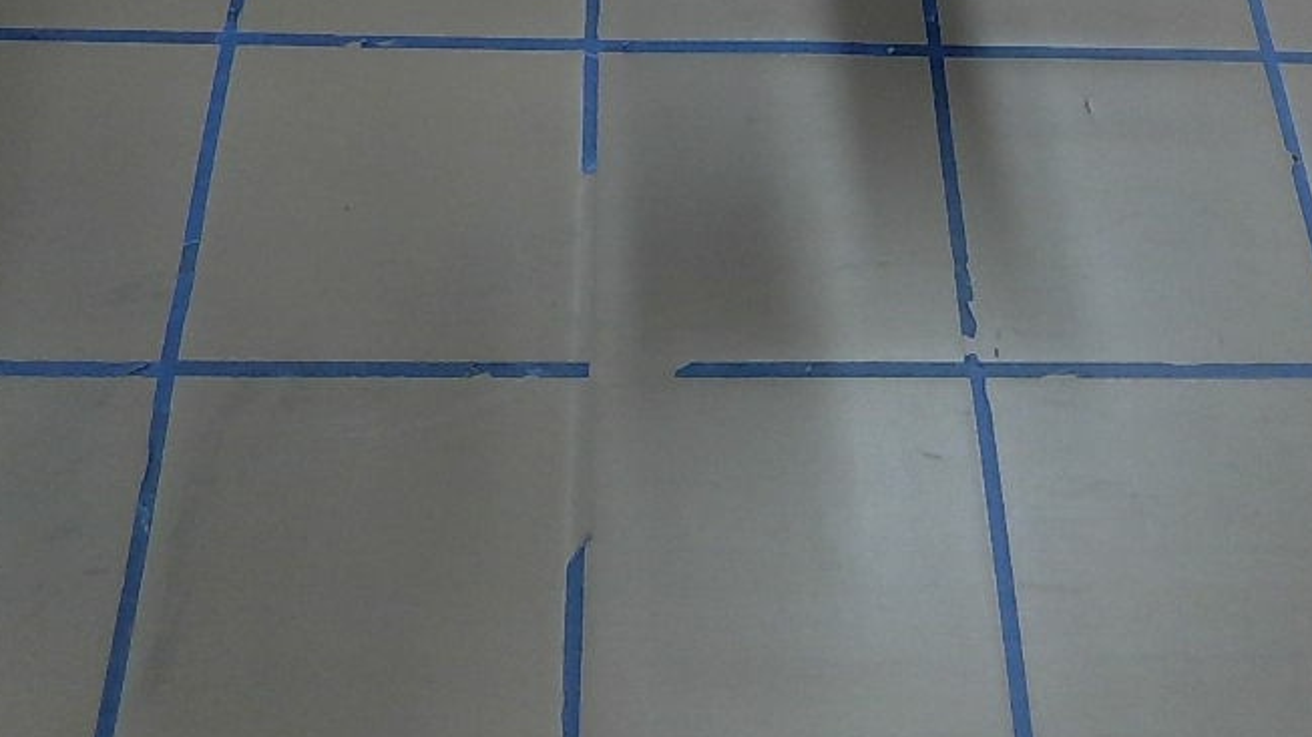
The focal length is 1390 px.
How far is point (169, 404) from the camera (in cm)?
82.8
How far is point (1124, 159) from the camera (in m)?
0.94
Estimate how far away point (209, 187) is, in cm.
90.3
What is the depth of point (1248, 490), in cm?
83.5
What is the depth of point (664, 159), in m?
0.93
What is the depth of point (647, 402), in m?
0.84
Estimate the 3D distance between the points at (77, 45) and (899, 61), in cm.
56.4
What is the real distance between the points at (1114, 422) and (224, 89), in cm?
61.6
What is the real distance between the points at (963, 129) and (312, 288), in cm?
44.0
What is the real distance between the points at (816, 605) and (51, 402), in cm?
46.6
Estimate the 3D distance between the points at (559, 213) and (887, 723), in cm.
36.3
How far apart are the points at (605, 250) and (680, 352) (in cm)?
8.5
